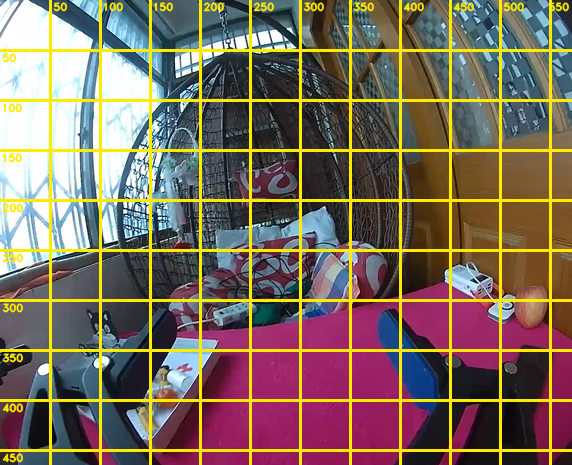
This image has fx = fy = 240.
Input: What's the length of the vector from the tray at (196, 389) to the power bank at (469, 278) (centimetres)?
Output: 61.8 centimetres.
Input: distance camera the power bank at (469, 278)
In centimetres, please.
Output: 44.0 centimetres.
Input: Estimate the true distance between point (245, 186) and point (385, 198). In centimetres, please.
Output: 58.7 centimetres.
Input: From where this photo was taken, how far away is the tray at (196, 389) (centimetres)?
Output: 32.1 centimetres.
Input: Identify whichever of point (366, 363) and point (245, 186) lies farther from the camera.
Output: Point (245, 186).
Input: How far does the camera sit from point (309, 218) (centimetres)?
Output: 104.2 centimetres.
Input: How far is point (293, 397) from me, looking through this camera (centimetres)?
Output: 30.7 centimetres.
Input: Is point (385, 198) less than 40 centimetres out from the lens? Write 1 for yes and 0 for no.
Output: 0
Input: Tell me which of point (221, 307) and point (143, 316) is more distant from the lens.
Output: Point (143, 316).
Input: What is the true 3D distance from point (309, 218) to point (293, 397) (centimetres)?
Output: 80.4 centimetres.
